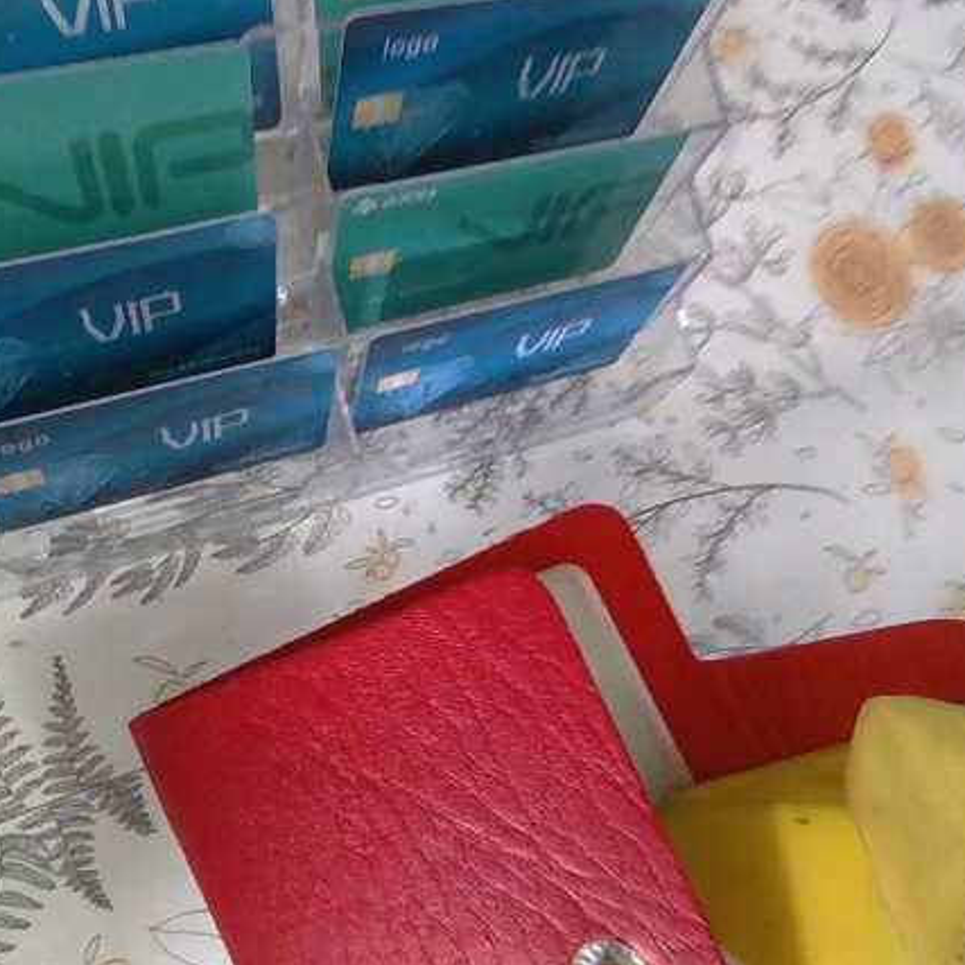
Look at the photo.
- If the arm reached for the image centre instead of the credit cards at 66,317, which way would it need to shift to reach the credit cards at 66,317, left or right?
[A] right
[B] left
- B
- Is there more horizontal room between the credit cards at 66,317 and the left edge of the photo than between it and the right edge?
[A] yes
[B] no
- B
